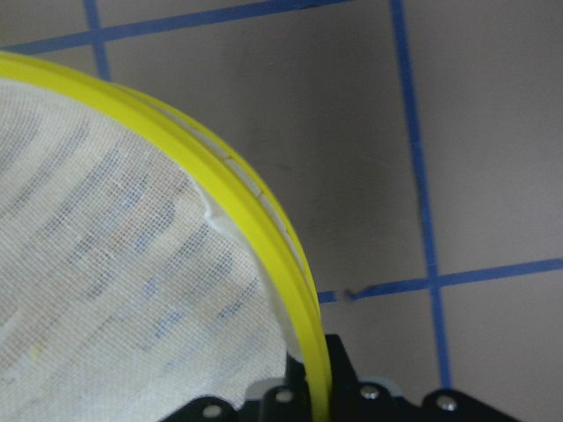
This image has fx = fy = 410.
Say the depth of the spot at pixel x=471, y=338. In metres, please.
~0.348 metres
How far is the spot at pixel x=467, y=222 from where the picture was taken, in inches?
~13.1 inches
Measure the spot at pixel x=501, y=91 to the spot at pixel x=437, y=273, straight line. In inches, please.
~6.1 inches
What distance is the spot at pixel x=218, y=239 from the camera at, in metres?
~0.155 metres
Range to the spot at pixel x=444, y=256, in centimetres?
~33.8 centimetres
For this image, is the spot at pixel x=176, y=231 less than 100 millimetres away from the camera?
no
